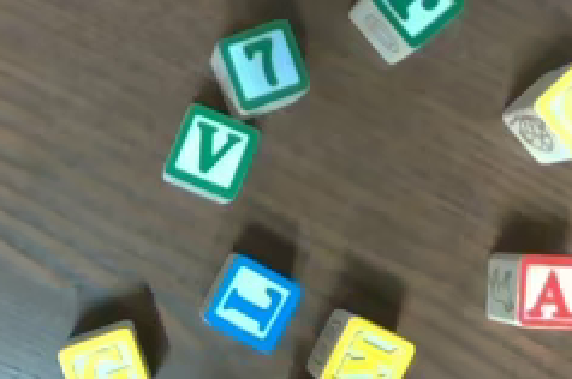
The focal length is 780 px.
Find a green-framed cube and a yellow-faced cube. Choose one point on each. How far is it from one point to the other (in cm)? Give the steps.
Green-framed cube: pixel (255, 58), depth ≈ 30.6 cm
Yellow-faced cube: pixel (102, 358), depth ≈ 30.5 cm
Difference in the image plane ≈ 13.2 cm
Depth difference = 30.6 − 30.5 = 0.1 cm
Total distance = √(difference in the image plane² + depth difference²) = √(13.2² + 0.1²) = 13.2 cm
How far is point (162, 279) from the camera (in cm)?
33.6
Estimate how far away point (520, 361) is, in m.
0.35
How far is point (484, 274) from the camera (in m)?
0.34
